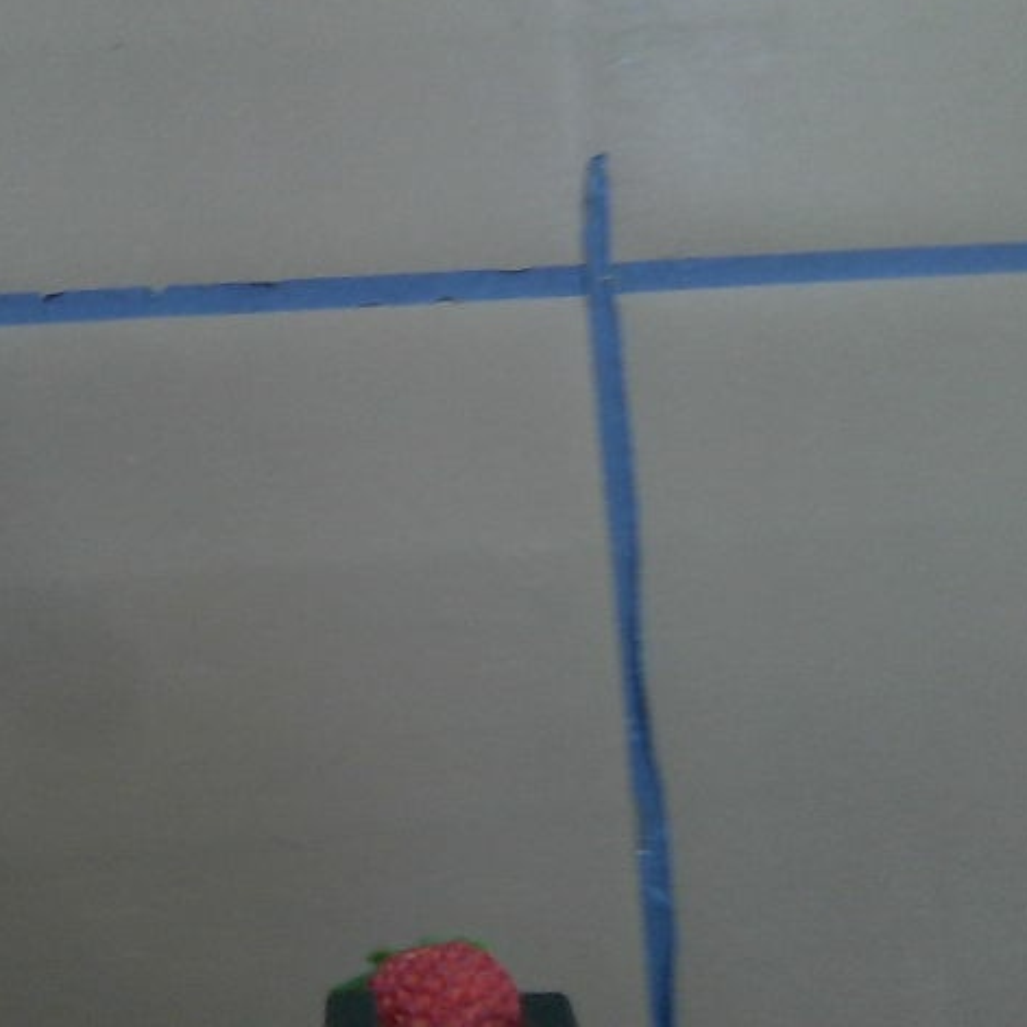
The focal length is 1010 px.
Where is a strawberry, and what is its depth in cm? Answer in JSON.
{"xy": [432, 984], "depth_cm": 15.6}
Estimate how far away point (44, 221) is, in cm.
35.1
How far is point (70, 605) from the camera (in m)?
0.343
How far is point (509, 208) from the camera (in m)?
0.359
